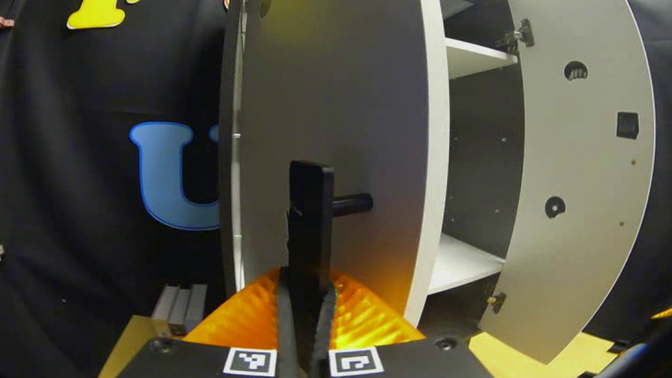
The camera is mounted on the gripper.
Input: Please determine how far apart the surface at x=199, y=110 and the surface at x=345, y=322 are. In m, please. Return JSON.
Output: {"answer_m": 0.51}
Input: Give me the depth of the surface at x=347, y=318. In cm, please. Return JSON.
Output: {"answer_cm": 10}
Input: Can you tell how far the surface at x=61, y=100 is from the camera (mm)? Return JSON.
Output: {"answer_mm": 376}
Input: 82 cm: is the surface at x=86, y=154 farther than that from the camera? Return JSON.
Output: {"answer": false}
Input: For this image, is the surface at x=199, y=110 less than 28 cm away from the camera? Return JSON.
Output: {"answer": false}
